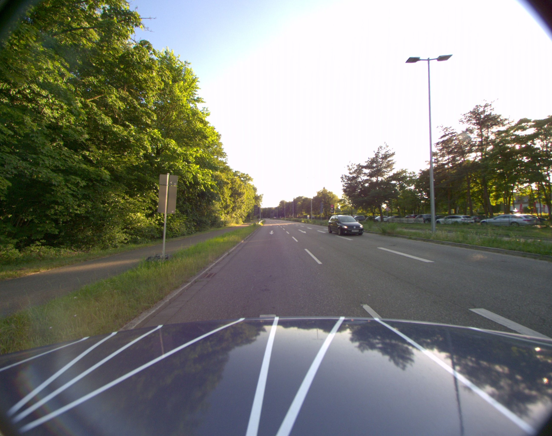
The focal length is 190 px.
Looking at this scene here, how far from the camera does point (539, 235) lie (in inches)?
530

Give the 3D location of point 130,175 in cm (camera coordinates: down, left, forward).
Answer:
(-246, 813, 1078)

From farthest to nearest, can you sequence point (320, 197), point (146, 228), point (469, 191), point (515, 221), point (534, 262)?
point (320, 197), point (469, 191), point (515, 221), point (146, 228), point (534, 262)

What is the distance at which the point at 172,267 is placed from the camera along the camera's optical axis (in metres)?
5.82

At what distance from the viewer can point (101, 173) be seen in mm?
8212

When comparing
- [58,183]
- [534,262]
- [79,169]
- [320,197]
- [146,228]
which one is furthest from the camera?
[320,197]

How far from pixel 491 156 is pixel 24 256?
164 feet

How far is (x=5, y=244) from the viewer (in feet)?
21.3

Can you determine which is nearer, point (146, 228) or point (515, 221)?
point (146, 228)

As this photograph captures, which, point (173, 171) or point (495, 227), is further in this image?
point (495, 227)

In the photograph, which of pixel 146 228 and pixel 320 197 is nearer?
pixel 146 228

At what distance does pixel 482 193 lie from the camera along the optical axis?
36.9m

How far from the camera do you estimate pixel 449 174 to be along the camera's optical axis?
36058mm

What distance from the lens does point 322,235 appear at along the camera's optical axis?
16.0 meters

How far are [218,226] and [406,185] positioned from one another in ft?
164

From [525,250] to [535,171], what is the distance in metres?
35.7

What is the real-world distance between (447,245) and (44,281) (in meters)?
14.5

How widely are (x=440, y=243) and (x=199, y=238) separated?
48.9 feet

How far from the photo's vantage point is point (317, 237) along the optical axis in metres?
15.2

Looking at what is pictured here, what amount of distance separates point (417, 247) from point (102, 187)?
572 inches

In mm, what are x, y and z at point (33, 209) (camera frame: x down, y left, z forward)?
(-397, 9164, 7283)

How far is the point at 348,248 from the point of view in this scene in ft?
32.1

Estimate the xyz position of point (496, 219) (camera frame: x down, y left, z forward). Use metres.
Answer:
(-0.11, -25.82, 22.78)
